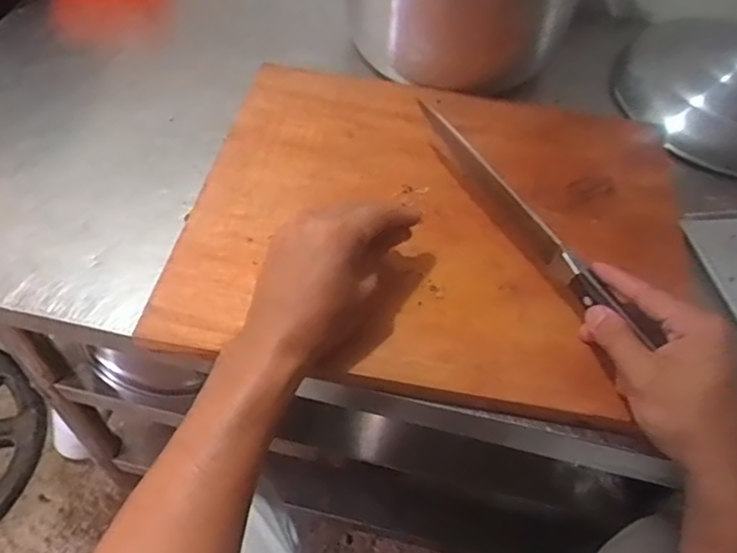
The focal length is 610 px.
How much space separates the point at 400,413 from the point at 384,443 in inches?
10.26

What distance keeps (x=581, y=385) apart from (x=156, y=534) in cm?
29.5

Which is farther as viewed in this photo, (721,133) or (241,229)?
(721,133)

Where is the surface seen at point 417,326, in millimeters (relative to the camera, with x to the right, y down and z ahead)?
(37, 38, 467)

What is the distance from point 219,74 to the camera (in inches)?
26.64

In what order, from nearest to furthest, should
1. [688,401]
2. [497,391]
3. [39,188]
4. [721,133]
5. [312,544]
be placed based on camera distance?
1. [688,401]
2. [497,391]
3. [39,188]
4. [721,133]
5. [312,544]

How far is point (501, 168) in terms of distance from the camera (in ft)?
1.921

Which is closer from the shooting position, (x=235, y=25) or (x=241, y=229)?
(x=241, y=229)

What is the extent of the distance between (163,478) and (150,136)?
37.0 cm

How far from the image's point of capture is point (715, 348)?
1.229 feet

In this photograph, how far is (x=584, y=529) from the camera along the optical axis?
76.9 cm

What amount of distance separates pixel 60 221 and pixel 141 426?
607mm

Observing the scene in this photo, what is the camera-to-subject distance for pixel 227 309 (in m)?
0.461

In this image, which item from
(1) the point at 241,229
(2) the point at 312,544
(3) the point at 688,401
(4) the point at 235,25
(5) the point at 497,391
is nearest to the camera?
(3) the point at 688,401

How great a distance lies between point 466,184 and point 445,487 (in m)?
0.416

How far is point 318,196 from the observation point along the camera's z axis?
1.775ft

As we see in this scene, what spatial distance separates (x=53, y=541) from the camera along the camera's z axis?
3.614 ft

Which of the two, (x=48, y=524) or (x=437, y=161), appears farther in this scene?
(x=48, y=524)

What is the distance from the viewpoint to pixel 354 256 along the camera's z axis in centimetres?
40.1

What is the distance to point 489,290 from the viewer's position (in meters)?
0.488

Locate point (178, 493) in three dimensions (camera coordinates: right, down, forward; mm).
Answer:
(-107, 122, 345)

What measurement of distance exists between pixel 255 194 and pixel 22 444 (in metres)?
0.965

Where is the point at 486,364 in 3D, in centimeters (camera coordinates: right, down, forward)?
(8.5, 6.4, 44.6)
